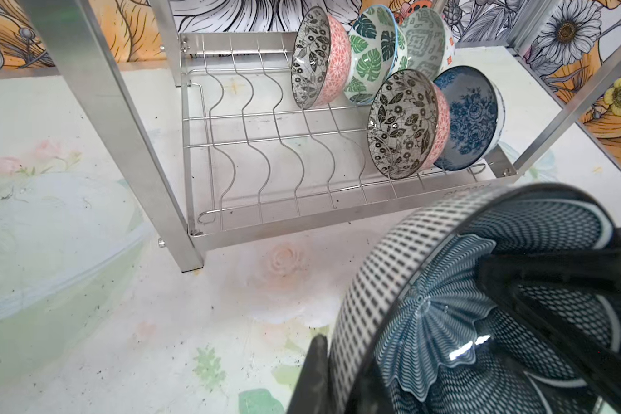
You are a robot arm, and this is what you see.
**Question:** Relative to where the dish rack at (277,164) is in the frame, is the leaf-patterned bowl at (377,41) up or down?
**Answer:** Up

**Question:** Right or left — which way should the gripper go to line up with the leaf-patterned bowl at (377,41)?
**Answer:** Right

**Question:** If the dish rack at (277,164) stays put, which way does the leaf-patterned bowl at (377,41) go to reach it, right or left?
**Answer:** Left

